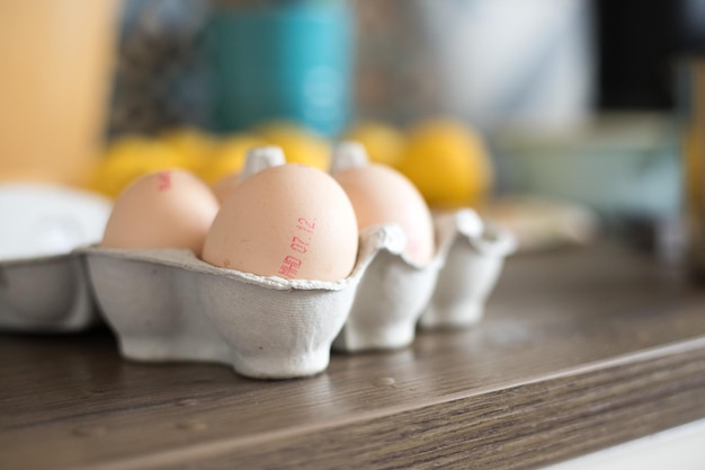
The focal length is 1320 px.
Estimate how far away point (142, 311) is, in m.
0.432
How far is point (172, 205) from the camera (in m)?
0.429
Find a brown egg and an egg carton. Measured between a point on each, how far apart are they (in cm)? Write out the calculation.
Brown egg: at (286, 227), depth ≈ 39.7 cm
Egg carton: at (294, 308), depth ≈ 39.9 cm
Gap in the image plane ≈ 2.5 cm
Depth gap = 39.9 - 39.7 = 0.2 cm
Total distance = √(gap in the image plane² + depth gap²) = √(2.5² + 0.2²) = 2.5 cm
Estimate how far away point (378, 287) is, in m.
0.440
